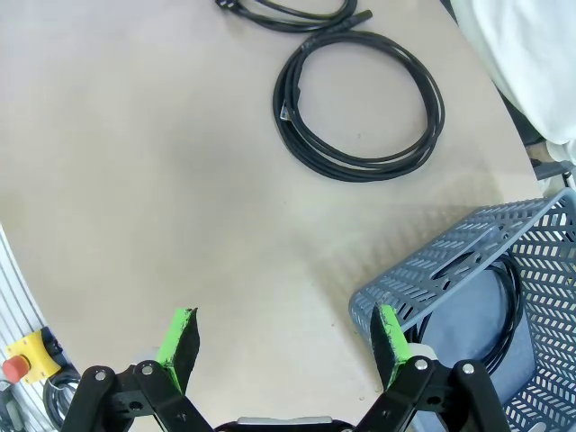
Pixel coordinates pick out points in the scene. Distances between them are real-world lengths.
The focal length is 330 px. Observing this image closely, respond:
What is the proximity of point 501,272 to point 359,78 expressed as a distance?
26.6 cm

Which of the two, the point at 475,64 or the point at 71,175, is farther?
the point at 475,64

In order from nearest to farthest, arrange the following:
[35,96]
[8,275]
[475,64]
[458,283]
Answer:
[458,283]
[35,96]
[475,64]
[8,275]

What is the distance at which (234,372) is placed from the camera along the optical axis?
30.2 centimetres

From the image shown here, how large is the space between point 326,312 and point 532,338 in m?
0.31

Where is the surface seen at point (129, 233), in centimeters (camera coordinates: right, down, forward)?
(-15.3, 1.1, 28.9)

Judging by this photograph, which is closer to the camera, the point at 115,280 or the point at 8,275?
the point at 115,280

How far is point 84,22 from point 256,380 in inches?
17.59

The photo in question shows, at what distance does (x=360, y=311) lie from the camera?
275 millimetres

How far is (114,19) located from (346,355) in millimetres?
447

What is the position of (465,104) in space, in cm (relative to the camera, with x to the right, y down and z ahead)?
(20.4, -13.5, 31.8)

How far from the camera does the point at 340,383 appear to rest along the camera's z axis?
31.3 cm

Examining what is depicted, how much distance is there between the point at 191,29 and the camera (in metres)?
0.29

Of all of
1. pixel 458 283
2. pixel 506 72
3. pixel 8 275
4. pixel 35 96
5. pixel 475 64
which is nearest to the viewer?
pixel 458 283

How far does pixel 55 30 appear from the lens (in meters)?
0.27

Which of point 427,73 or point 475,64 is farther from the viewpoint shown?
point 475,64

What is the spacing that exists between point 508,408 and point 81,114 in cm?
64.9

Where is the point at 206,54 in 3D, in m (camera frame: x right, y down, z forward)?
(-0.082, -0.169, 0.291)

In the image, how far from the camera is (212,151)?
0.967 ft

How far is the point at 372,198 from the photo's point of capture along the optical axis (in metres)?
0.31

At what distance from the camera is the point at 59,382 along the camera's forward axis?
397mm

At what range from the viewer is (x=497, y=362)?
0.32 meters

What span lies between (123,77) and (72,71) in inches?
2.82
